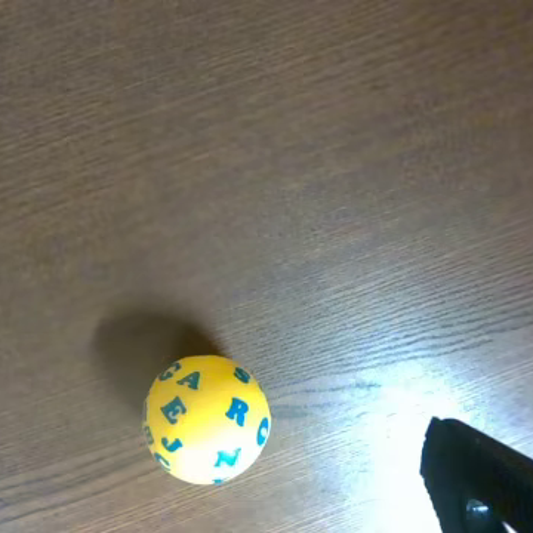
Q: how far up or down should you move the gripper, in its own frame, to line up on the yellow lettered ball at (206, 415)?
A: Down: 8.8 cm
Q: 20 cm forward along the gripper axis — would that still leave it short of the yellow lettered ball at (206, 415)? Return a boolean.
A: False
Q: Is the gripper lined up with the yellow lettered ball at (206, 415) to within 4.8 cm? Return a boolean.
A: False
